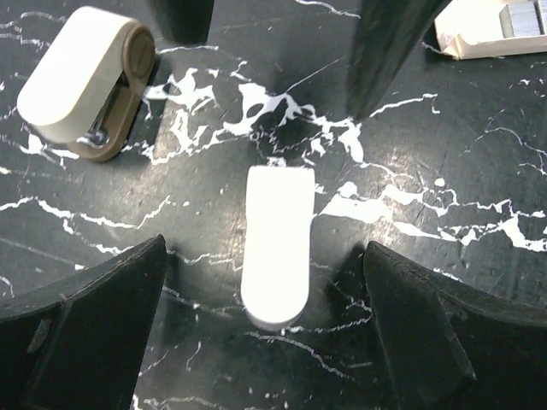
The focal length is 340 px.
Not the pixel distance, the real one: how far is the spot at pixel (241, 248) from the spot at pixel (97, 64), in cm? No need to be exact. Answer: My estimate is 10 cm.
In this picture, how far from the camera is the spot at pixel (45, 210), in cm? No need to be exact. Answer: The spot at pixel (45, 210) sits about 16 cm away.
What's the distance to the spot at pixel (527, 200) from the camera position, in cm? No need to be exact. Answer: Somewhere near 15 cm.
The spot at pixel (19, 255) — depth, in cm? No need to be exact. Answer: 16 cm.
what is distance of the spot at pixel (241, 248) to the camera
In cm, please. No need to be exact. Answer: It's roughly 16 cm from the lens.
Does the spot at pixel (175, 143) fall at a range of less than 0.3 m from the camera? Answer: yes
